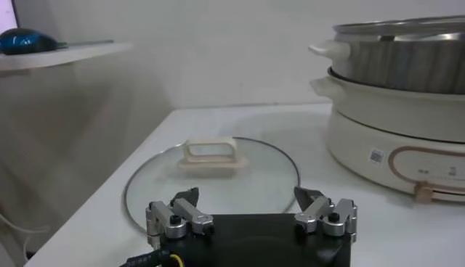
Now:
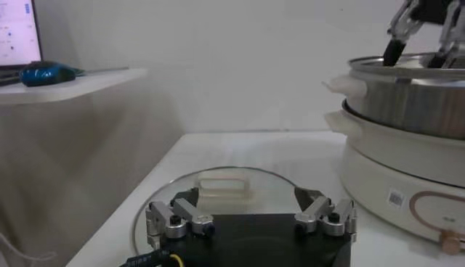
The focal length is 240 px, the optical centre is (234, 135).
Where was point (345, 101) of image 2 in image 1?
[330, 67]
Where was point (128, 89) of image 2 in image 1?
[113, 64]
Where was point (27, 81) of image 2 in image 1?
[5, 49]
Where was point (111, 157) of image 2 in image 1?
[100, 135]
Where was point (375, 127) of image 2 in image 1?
[359, 87]
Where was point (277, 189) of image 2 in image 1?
[266, 155]
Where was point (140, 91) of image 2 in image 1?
[126, 66]
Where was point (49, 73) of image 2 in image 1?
[28, 41]
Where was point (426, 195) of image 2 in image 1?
[404, 150]
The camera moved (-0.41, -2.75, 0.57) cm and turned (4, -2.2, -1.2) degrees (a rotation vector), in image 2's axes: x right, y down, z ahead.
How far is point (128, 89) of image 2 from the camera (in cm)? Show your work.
Same point in image 1: (113, 64)
Lens distortion: small
With the camera's turn undone = (113, 64) rotated by (-4, 2.2, 1.2) degrees = (128, 81)
Parallax in y = 81 - 89 = -8 px, too small to triangulate
Depth by eye ≈ 71.7 cm
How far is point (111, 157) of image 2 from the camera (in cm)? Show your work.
Same point in image 1: (100, 135)
Lens distortion: small
With the camera's turn undone = (100, 135) rotated by (-4, 2.2, 1.2) degrees = (111, 149)
Parallax in y = 149 - 157 = -8 px, too small to triangulate
Depth by eye ≈ 79.0 cm
